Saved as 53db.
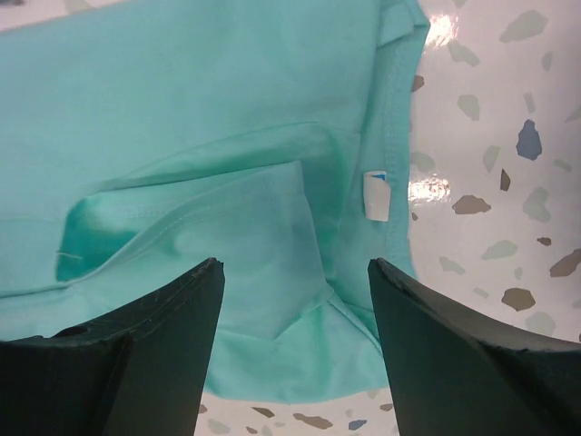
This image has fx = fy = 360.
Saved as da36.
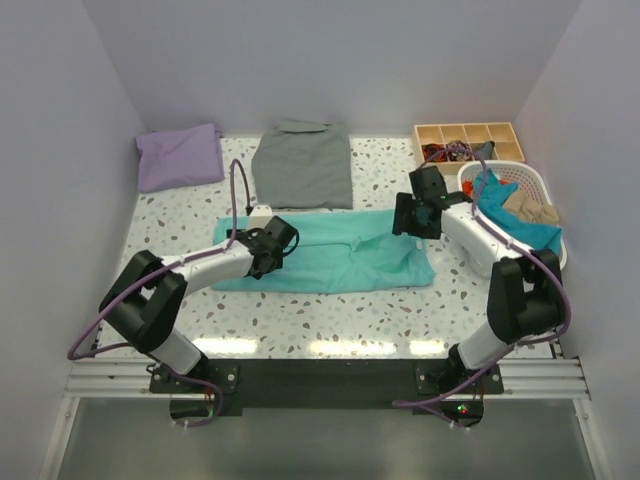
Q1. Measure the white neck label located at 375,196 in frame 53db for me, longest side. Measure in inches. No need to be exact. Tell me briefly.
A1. Best guess, 1 in.

